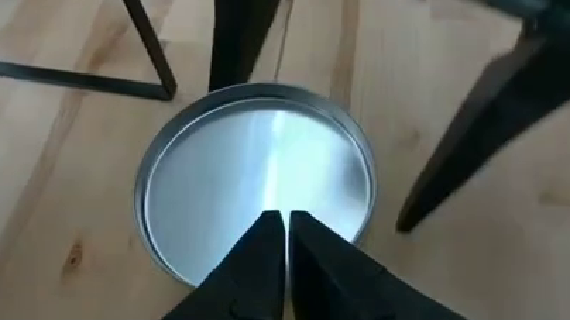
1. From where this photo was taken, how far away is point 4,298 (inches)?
8.4 inches.
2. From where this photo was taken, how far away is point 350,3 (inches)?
12.0 inches.
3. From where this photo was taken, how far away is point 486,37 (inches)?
10.9 inches.
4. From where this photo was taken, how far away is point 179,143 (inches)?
5.5 inches.
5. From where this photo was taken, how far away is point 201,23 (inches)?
12.1 inches.
